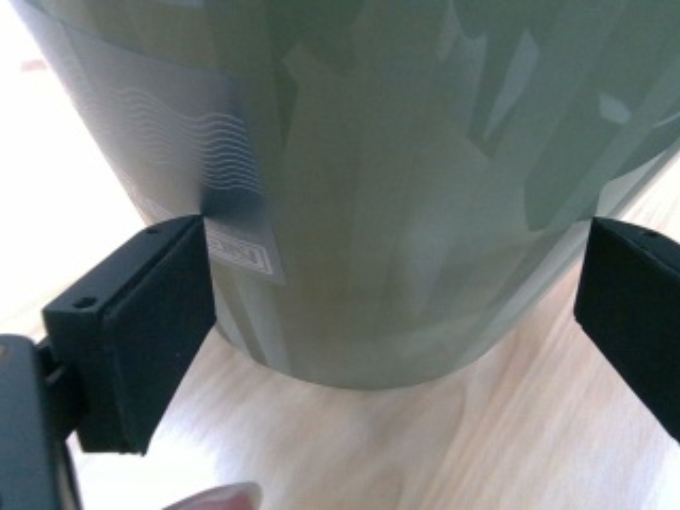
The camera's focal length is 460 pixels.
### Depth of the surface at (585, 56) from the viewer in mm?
66

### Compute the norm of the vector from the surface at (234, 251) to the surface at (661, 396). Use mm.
86

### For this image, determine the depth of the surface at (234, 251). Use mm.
102

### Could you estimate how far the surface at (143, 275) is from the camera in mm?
76

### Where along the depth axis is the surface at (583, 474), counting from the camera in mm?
151

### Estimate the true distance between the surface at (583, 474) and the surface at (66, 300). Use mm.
162

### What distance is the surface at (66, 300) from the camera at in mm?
67

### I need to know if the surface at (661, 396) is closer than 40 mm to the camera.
no

